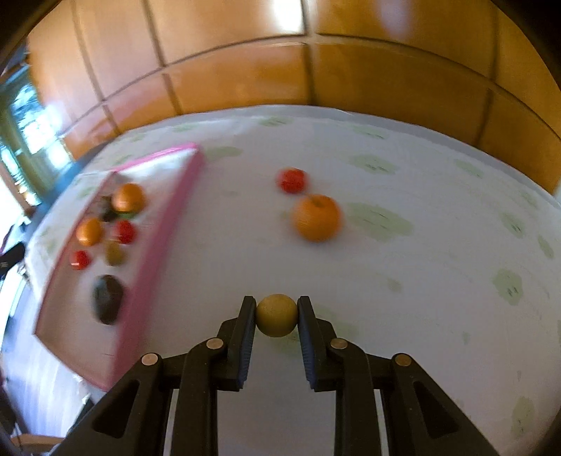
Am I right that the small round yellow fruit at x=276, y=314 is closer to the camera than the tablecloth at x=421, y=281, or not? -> Yep
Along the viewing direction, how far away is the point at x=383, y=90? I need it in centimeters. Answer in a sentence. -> It's about 30.6 centimeters away.
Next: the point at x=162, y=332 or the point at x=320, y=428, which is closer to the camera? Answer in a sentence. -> It looks like the point at x=320, y=428 is nearer.
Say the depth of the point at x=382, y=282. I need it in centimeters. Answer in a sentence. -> It's about 15.5 centimeters away.
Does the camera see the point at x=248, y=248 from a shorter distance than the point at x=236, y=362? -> Nope
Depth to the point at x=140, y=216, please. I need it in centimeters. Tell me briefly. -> About 23.0 centimeters.
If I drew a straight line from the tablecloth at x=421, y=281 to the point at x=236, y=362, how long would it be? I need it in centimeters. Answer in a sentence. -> That's roughly 15.8 centimeters.
